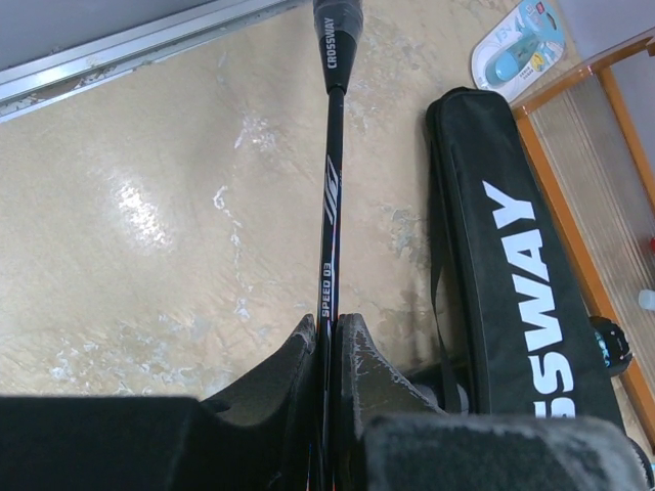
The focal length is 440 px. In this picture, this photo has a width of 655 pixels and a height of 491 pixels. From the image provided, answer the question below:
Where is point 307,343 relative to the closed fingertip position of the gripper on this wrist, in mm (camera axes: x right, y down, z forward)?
(-9, -1, -34)

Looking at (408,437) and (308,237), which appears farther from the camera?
(308,237)

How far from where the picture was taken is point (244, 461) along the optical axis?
4.7 centimetres

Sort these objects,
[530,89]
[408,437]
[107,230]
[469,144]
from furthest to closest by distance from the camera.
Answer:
[530,89] > [469,144] > [107,230] > [408,437]

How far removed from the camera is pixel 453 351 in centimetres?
40.2

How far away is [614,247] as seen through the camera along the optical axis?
0.52 metres

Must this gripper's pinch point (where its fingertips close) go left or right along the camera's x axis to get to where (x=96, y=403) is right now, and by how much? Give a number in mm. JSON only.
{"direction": "left", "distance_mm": 22}

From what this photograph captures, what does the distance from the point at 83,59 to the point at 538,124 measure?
0.44 meters

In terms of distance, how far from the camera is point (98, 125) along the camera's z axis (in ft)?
1.05

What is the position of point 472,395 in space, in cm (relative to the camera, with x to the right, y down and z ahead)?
(11.9, 12.3, 35.1)

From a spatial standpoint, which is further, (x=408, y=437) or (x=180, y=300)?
(x=180, y=300)

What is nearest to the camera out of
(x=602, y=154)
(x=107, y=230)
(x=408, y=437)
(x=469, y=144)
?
(x=408, y=437)

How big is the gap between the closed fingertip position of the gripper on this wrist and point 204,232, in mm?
219

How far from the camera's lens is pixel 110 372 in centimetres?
31.2

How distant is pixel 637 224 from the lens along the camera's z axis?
53.5 centimetres

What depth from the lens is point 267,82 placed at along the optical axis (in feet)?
1.21

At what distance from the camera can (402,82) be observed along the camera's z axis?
41.8 centimetres

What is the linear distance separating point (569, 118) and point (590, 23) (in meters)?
0.12

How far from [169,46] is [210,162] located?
94 mm

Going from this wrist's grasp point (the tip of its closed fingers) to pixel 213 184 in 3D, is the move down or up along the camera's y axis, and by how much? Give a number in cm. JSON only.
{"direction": "up", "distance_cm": 7.3}

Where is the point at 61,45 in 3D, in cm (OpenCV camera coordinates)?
(-19.0, -14.4, 33.0)

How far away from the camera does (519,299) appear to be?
1.231ft

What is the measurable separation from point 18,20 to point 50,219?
0.13 metres

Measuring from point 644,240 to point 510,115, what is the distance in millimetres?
283

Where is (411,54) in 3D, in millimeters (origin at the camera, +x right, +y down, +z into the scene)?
(83, -186, 424)

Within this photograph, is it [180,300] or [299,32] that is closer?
[180,300]

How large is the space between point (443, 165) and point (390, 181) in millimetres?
51
